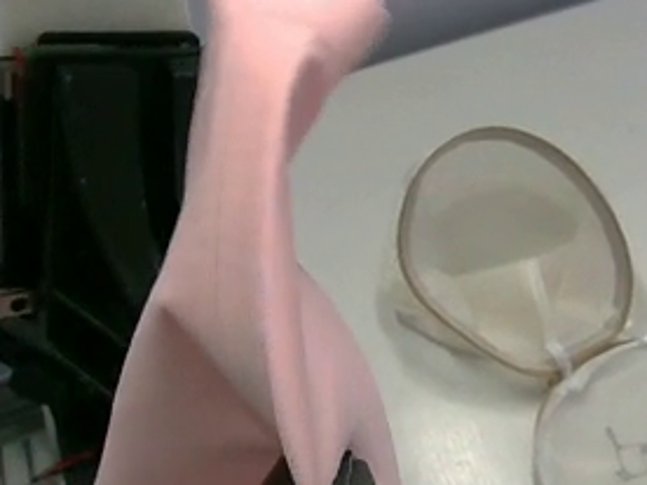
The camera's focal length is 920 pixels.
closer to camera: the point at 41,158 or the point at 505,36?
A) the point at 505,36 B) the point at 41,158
B)
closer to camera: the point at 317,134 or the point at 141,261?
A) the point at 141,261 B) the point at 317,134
A)
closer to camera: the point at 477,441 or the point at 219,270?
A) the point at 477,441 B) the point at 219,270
B)
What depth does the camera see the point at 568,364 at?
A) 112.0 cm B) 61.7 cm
B)
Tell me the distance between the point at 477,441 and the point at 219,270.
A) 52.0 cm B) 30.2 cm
A)
